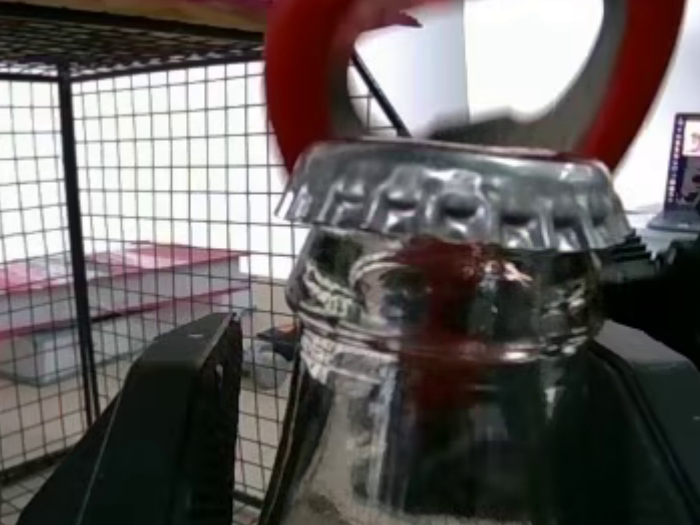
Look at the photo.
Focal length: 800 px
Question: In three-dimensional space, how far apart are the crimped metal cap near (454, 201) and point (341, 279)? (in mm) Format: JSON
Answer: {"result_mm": 13}

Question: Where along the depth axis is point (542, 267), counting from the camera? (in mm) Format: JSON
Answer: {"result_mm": 72}

